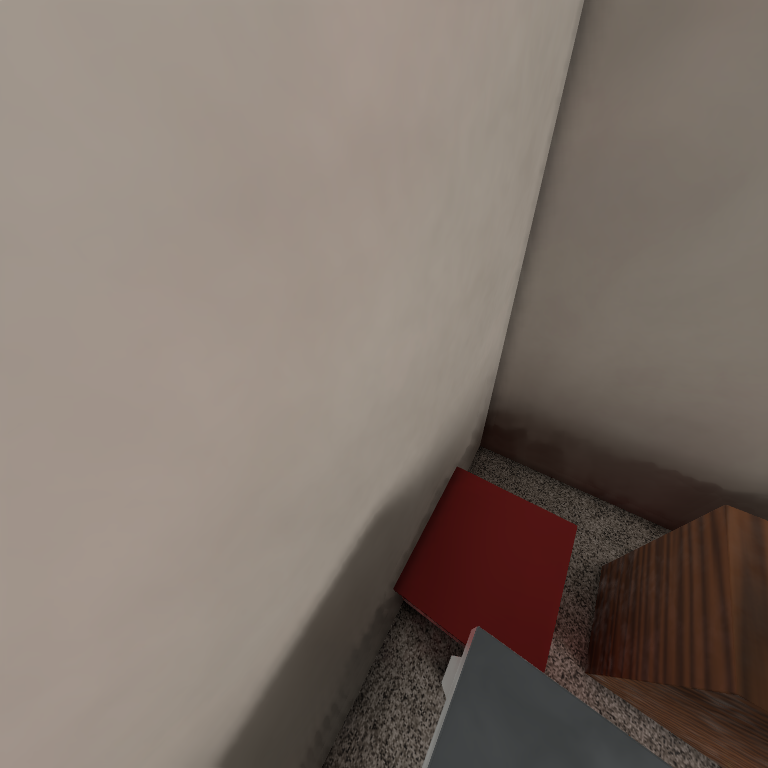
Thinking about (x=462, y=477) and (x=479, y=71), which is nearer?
(x=479, y=71)

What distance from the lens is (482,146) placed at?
0.300 meters

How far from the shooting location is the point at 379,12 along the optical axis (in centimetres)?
14.9

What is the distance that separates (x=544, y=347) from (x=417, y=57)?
2.484 ft

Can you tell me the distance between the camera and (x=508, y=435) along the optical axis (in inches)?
44.94

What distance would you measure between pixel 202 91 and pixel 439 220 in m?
0.217

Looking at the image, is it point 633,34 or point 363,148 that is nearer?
point 363,148

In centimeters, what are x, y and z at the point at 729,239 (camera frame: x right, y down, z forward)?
(57.3, -23.9, 48.5)

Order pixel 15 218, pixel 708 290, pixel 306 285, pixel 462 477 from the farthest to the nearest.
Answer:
pixel 462 477 > pixel 708 290 > pixel 306 285 > pixel 15 218

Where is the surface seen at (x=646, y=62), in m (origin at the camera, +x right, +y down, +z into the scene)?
(0.374, -0.458, 0.416)

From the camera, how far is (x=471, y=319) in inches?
19.17

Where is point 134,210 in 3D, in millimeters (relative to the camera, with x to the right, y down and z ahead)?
(-83, -58, 98)

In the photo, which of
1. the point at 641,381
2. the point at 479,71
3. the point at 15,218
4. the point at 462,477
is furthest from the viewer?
the point at 462,477

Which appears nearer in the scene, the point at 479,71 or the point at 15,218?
the point at 15,218

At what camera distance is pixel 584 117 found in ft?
1.586

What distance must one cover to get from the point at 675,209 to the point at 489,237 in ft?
1.187

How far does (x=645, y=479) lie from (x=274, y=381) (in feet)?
3.906

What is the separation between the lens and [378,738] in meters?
0.770

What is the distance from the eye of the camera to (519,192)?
0.468m

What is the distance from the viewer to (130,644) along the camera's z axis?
0.154 m

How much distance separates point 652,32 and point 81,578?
79.5 cm

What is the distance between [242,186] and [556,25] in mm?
502

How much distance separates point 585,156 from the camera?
51.3cm
